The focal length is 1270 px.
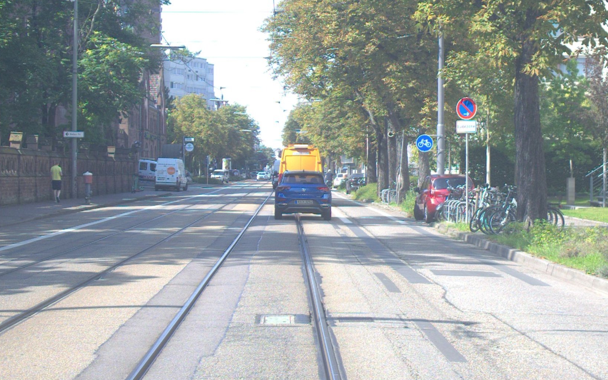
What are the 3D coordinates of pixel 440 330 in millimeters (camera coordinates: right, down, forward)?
(1367, 1391, 12680)

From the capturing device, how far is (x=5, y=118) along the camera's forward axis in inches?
2095

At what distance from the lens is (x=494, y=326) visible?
13136 mm

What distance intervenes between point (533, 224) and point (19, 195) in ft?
93.6

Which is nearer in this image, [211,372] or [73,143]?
[211,372]

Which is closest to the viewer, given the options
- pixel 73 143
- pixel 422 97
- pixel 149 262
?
pixel 149 262

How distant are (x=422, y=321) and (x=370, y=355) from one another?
2.75m

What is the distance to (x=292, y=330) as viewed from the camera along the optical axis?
12.4 metres

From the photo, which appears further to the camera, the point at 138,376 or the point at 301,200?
the point at 301,200

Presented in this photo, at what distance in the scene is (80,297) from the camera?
50.3ft

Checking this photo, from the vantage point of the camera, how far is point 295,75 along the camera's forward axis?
7886 centimetres

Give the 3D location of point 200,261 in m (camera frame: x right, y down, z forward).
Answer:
(-1.75, 1.20, 21.32)

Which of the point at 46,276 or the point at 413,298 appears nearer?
the point at 413,298

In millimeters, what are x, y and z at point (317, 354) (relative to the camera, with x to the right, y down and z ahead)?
(114, 1398, 10875)

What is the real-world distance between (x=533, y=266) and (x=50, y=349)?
43.5ft

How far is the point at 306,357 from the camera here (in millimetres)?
10628

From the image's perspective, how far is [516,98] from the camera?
32.8m

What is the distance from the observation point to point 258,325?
12.6 metres

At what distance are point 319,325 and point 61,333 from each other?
2.56 meters

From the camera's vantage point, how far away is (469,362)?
10.5 metres

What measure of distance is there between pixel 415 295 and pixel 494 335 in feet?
13.2

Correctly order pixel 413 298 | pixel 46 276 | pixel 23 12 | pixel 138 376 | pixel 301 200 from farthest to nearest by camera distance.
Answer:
pixel 23 12 > pixel 301 200 > pixel 46 276 > pixel 413 298 > pixel 138 376

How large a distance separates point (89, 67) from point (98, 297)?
48.3m
